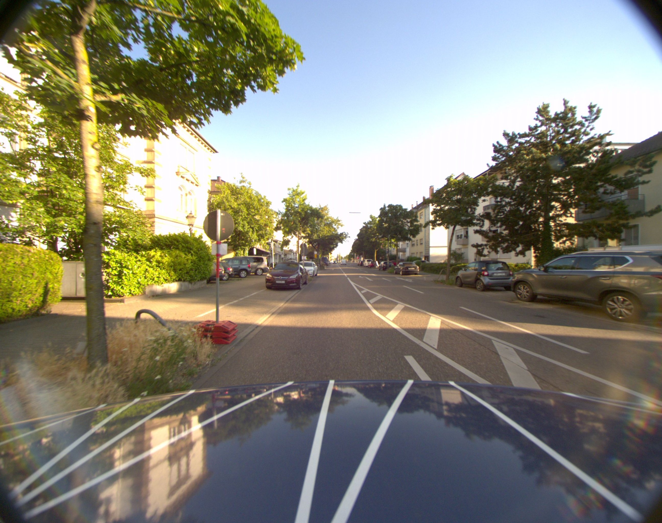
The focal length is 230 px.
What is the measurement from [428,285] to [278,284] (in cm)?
962

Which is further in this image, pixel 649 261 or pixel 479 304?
pixel 479 304

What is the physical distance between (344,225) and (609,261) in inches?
1465

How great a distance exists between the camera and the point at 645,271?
5478 mm

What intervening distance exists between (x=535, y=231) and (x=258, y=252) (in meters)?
37.4

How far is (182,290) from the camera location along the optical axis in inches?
421

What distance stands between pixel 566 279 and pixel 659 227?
1339cm

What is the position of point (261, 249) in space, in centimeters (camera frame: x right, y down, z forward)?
(-1137, -239, 3739)

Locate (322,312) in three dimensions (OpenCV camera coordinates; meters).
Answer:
(-0.31, 1.54, 7.40)

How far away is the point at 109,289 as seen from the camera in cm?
761

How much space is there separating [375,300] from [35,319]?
932 cm

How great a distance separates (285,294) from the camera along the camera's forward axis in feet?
36.7

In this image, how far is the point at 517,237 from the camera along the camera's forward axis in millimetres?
15075

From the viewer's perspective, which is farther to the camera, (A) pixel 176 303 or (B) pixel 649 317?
(A) pixel 176 303

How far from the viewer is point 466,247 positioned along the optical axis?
33.3 m

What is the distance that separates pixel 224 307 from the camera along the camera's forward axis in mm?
8031

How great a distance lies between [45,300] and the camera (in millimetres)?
5371

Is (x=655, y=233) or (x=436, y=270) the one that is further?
(x=436, y=270)

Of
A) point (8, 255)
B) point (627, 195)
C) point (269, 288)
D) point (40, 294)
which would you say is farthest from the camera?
point (627, 195)

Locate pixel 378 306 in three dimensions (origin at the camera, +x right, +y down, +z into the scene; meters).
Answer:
(1.59, 1.46, 7.96)

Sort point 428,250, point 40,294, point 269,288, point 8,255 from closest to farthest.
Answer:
point 8,255
point 40,294
point 269,288
point 428,250

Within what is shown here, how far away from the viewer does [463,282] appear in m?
13.1

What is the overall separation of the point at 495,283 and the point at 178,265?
14.6 metres
